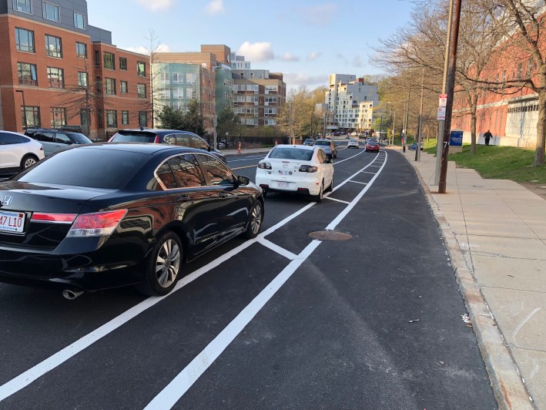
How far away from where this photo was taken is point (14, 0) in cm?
3946

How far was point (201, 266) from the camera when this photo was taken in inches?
232

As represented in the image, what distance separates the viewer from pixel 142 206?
4.30 m

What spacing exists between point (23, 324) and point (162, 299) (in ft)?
4.35

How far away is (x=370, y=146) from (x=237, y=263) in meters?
49.5

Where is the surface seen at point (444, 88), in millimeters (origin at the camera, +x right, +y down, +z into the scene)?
(6479, -4402, 16072)

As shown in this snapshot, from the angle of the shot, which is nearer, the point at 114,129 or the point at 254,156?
the point at 254,156

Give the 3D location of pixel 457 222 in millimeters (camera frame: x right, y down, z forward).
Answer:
(4110, 385, 9473)

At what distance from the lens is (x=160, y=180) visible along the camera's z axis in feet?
15.8

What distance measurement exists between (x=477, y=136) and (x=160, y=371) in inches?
2389

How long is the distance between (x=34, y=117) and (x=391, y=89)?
33.8 metres

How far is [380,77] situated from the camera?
1729 inches

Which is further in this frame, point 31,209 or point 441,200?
point 441,200

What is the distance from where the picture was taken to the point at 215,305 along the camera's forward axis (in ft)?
15.1

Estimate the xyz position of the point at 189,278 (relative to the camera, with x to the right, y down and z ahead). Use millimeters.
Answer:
(-1060, 929, 5384)

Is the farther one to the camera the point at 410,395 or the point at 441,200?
the point at 441,200

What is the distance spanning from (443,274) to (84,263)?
15.2ft

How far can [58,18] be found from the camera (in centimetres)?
4446

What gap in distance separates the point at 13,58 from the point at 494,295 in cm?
4566

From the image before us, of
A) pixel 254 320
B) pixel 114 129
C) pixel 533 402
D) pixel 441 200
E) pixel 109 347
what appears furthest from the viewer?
pixel 114 129

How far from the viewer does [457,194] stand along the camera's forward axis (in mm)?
14127

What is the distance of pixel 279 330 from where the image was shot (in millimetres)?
4105

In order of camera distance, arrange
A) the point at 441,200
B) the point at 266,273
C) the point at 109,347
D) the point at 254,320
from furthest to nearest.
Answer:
the point at 441,200
the point at 266,273
the point at 254,320
the point at 109,347
